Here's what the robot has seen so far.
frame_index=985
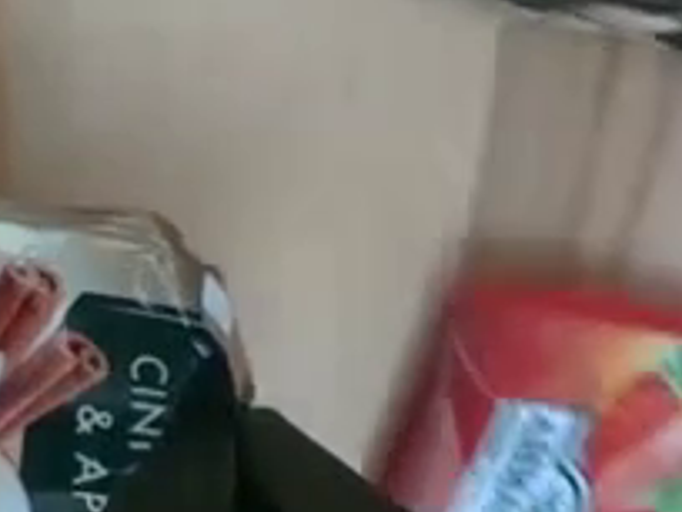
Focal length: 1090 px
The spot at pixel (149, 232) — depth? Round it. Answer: Looks like 4 inches.
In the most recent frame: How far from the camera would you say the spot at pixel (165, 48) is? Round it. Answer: The spot at pixel (165, 48) sits about 5 inches away.
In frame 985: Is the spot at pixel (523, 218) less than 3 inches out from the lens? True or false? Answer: false
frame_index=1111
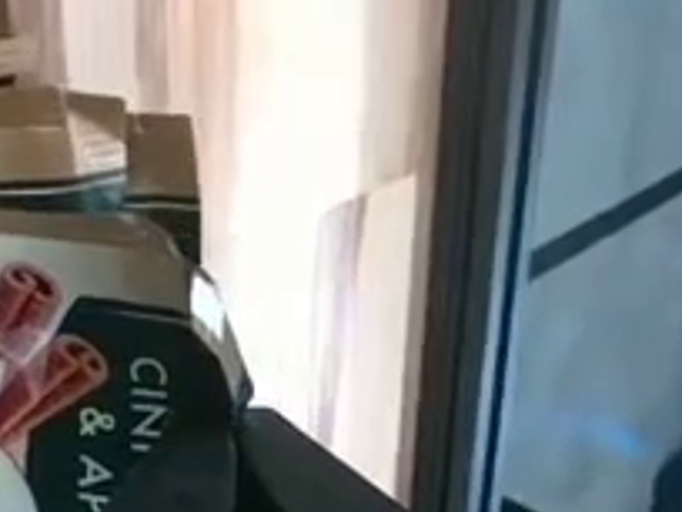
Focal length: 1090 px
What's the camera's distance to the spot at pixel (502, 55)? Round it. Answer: Around 11 inches.
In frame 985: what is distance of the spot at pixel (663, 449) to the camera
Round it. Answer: I'd say 6 inches.
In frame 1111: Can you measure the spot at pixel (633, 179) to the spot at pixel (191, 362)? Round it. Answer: Close to 100 inches.
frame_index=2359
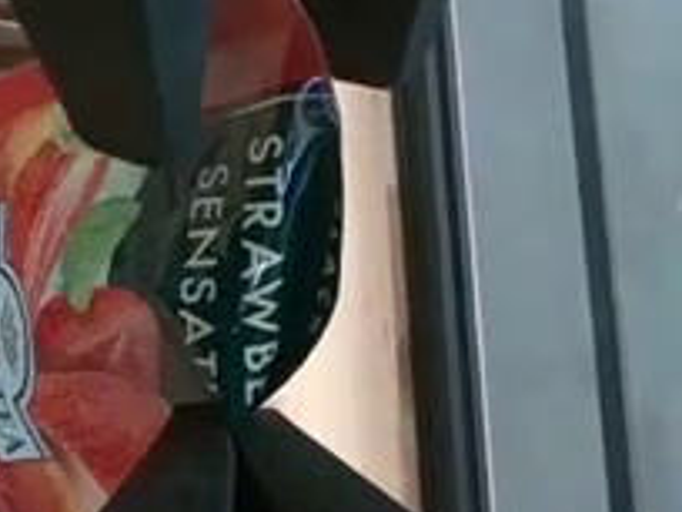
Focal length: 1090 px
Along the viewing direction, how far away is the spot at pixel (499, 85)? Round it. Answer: That's 76 inches.
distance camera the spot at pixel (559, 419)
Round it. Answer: Approximately 76 inches.
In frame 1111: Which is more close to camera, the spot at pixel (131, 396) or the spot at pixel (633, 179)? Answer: Should be the spot at pixel (131, 396).
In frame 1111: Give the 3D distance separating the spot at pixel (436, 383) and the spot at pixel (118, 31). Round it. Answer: About 7 inches.
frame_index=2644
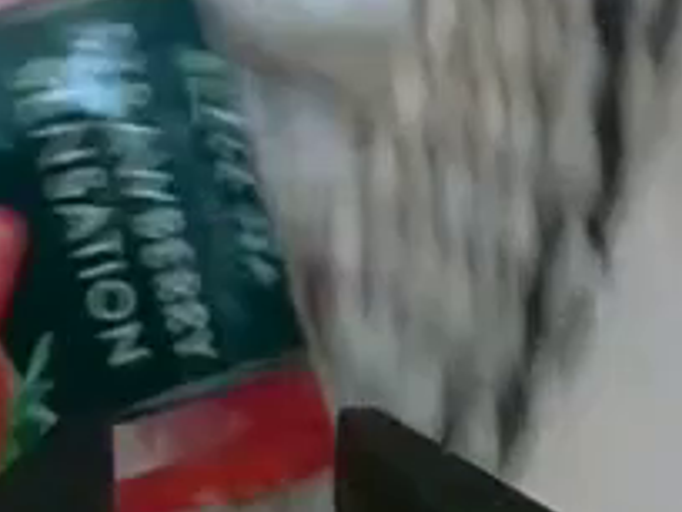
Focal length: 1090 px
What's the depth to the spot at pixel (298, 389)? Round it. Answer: About 5 inches from the camera.
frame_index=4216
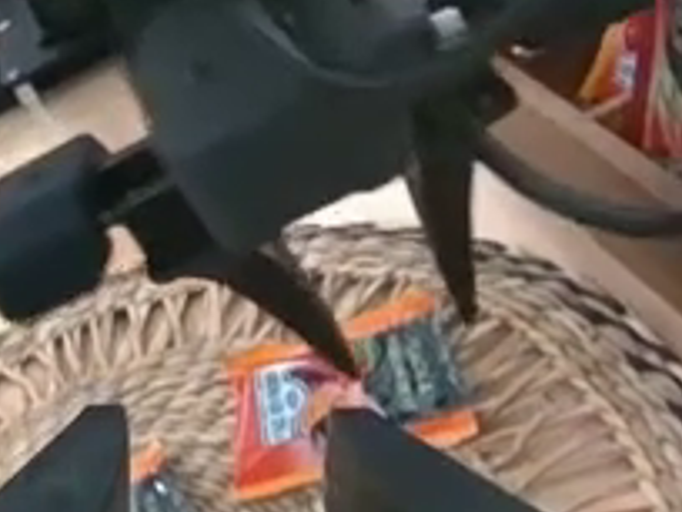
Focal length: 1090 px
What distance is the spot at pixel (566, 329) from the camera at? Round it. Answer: That's 14 inches.
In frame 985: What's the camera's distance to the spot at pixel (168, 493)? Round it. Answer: Roughly 3 inches from the viewpoint.
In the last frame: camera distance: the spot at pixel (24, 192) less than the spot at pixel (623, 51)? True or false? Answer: true
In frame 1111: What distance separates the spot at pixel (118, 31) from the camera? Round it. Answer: Roughly 8 inches.
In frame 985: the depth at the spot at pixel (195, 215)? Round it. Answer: Estimated at 5 inches.
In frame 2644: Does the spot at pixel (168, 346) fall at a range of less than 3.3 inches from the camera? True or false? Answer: false
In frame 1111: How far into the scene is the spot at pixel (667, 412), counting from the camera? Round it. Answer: Roughly 126 inches.
